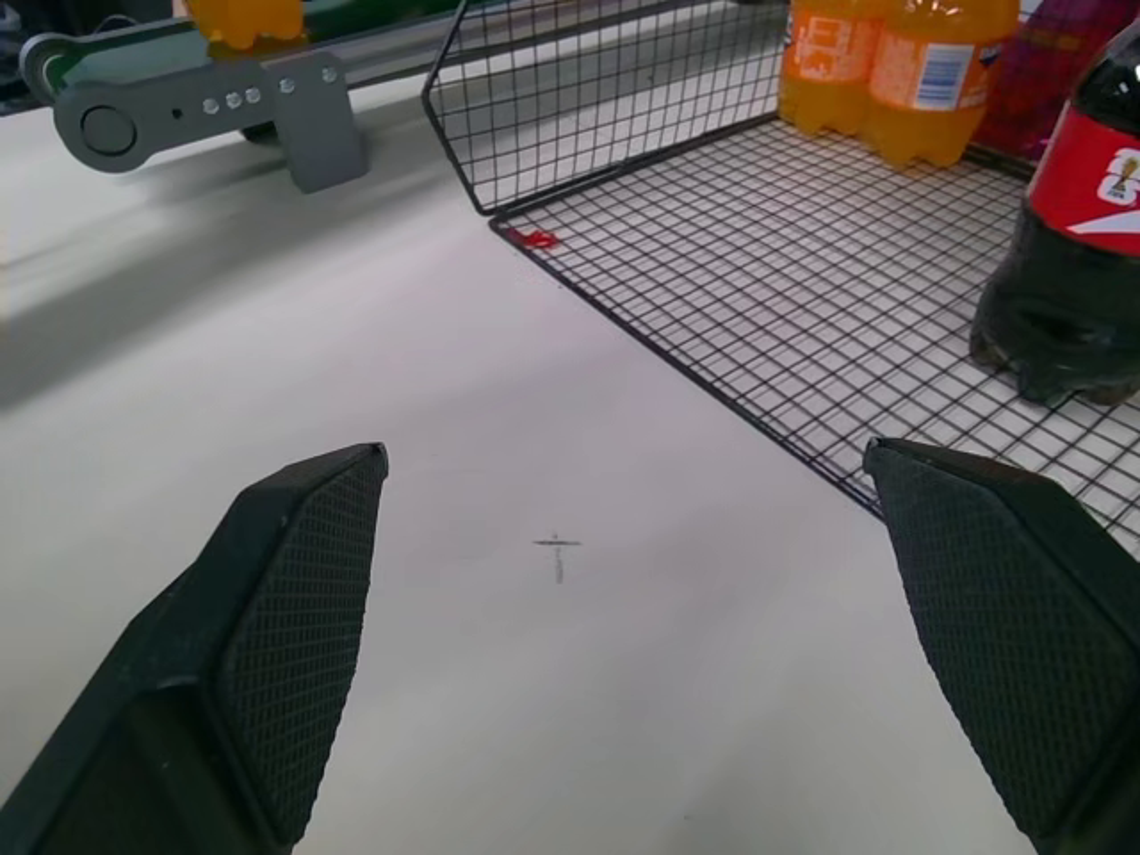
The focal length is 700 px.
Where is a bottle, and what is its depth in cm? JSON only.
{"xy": [939, 45], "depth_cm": 34.5}
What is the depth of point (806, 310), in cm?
30.4
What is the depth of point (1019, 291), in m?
0.24
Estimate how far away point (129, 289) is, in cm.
33.4
